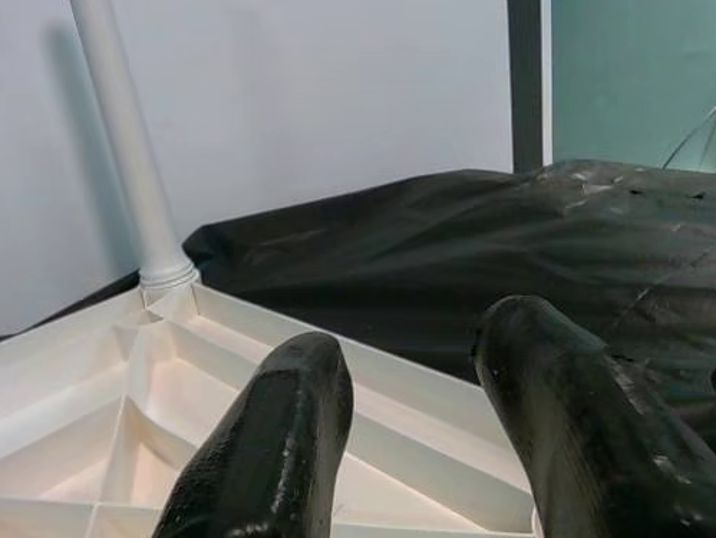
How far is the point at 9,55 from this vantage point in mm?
542

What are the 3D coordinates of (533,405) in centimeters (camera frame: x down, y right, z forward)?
(1.9, 2.4, 7.9)

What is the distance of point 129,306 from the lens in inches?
18.95

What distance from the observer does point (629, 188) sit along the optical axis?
2.170 feet

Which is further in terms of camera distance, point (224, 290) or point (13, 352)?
point (224, 290)

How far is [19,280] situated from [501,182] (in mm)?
549

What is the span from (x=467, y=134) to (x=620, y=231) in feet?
1.287

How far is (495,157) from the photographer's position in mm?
916

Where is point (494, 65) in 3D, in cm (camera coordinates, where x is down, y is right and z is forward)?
(-31.0, 20.8, 88.2)

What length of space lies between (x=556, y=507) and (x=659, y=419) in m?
0.018

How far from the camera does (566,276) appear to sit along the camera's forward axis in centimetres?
47.1

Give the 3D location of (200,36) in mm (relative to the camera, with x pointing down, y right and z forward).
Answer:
(-252, -171, 632)

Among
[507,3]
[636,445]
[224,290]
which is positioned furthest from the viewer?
[507,3]

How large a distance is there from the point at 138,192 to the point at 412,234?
0.927 feet

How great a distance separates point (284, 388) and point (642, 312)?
38.8cm

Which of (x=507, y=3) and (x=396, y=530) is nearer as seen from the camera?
(x=396, y=530)

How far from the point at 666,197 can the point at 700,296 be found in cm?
23.9

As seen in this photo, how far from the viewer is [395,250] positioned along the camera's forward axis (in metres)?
0.594

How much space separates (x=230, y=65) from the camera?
0.659 m

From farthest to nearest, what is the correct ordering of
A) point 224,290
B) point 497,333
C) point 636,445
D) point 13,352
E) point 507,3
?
point 507,3 → point 224,290 → point 13,352 → point 497,333 → point 636,445

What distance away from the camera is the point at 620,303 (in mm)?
417

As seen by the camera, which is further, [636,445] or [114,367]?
[114,367]

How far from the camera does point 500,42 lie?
879mm
